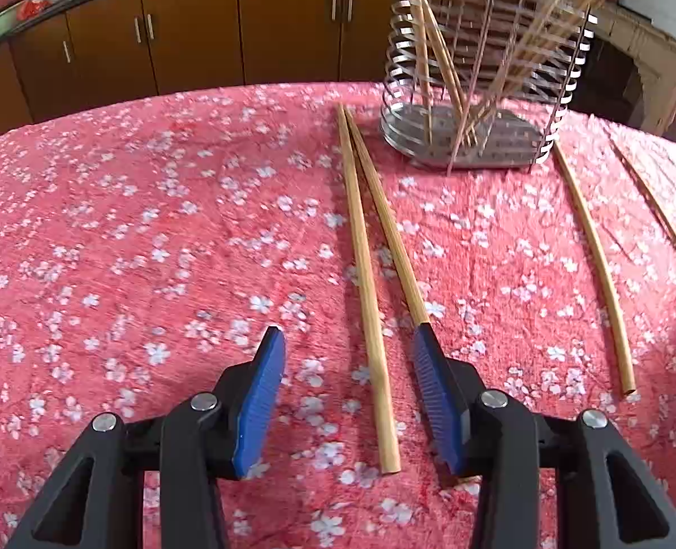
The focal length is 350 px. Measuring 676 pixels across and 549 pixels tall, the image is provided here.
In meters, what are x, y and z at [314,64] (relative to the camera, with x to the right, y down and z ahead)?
(-0.098, -0.804, 1.165)

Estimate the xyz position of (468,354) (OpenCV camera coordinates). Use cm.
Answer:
(5.7, 3.6, 14.4)

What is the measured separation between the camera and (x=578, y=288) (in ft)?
0.54

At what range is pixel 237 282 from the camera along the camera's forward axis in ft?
0.53

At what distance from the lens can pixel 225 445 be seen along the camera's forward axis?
0.07 m

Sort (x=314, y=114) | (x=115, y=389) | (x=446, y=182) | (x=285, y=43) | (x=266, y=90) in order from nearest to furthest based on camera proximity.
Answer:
(x=115, y=389)
(x=446, y=182)
(x=314, y=114)
(x=266, y=90)
(x=285, y=43)

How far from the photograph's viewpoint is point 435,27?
6.36 inches

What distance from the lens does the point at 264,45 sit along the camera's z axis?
3.535ft

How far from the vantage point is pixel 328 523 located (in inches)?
3.99

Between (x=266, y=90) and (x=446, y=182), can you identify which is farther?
(x=266, y=90)

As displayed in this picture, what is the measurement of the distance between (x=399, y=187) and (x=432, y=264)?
0.06m

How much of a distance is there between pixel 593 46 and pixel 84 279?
187.6cm

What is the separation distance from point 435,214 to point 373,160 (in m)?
0.06

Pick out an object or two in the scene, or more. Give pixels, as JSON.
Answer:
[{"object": "wire utensil holder", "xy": [481, 65]}]

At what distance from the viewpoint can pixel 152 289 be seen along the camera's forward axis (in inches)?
6.17

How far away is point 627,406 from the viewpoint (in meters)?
0.12

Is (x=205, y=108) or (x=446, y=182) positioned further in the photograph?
(x=205, y=108)

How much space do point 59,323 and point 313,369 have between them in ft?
0.45
